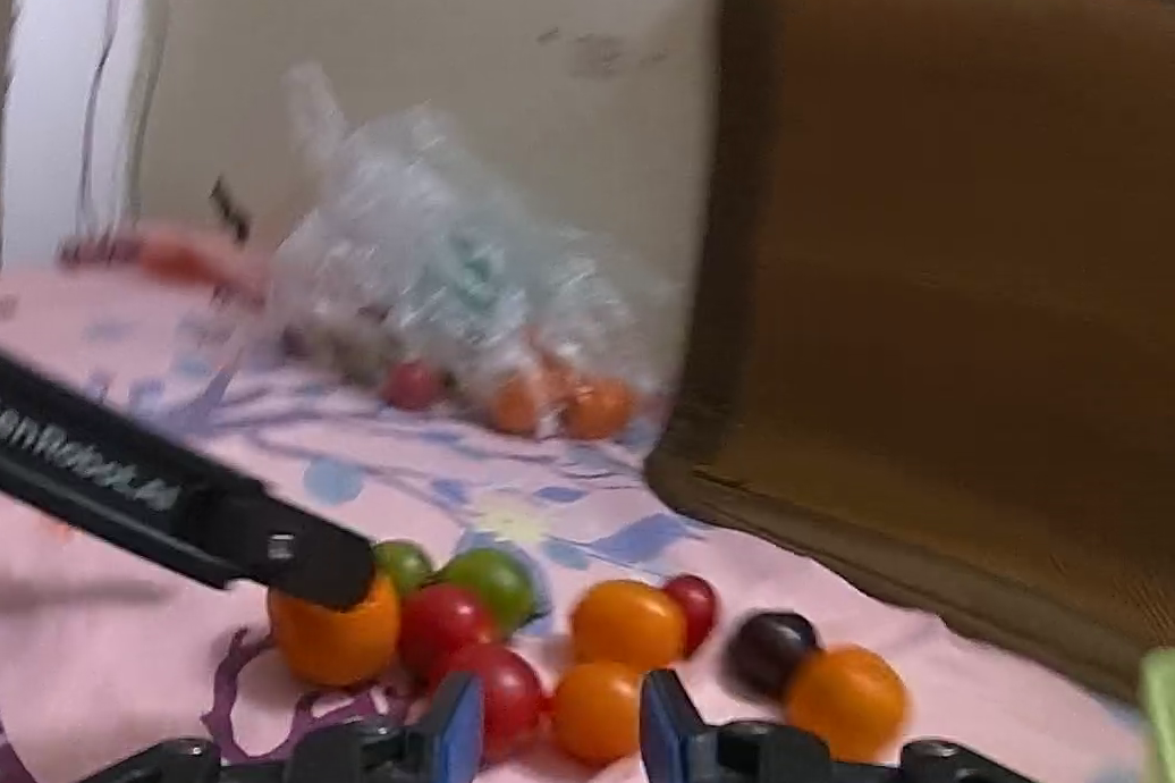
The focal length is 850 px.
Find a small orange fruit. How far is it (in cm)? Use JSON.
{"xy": [597, 712], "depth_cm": 20.6}
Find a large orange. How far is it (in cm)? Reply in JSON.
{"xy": [336, 629], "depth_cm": 20.9}
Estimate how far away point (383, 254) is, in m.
0.450
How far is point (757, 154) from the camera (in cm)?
40.2
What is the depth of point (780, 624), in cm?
25.4
